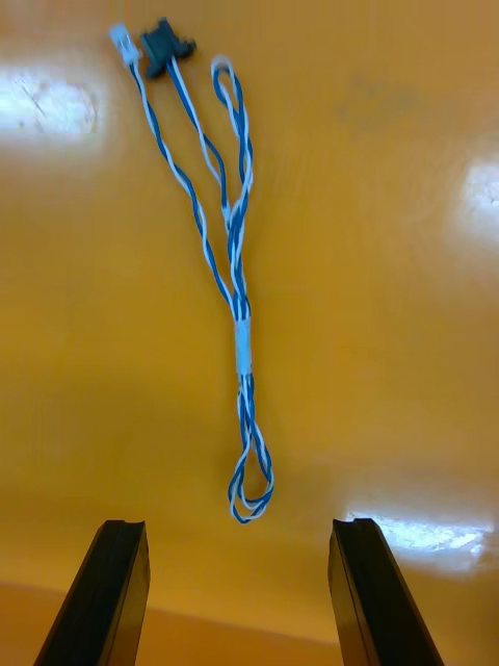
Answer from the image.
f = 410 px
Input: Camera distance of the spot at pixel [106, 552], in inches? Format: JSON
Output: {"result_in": 3.6}
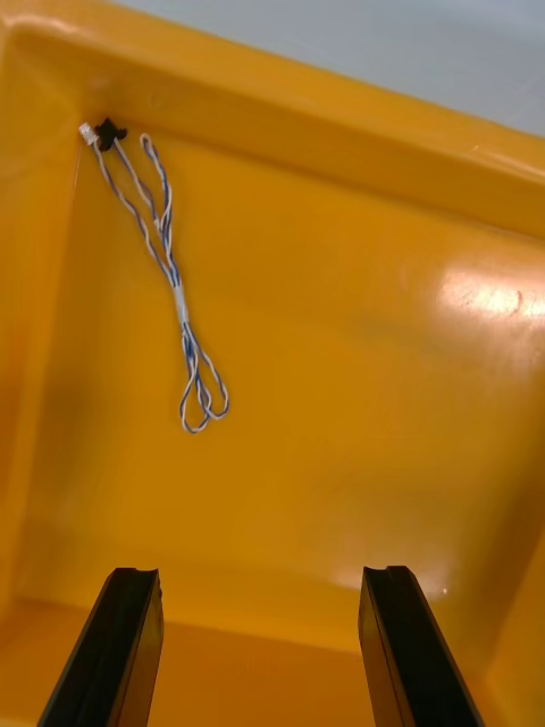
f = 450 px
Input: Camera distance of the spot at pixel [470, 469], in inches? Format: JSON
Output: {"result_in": 10.3}
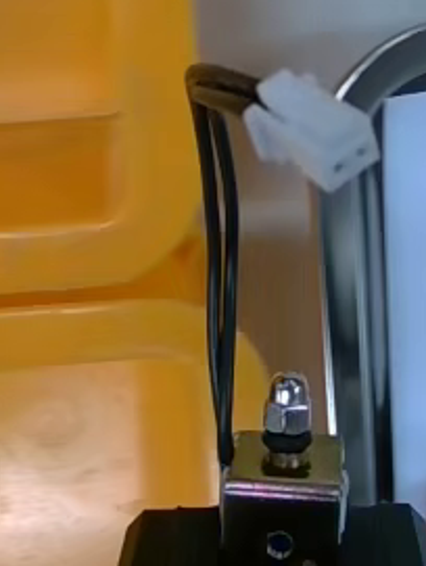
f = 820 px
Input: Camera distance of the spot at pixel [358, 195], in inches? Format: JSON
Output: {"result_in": 8.5}
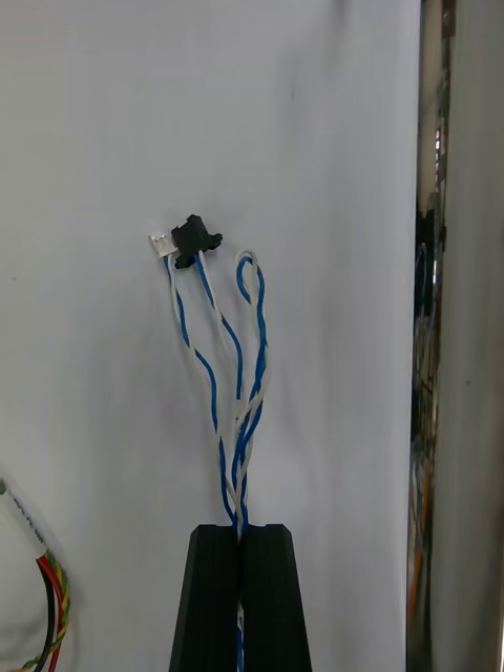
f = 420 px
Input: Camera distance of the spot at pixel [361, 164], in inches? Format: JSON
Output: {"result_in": 4.4}
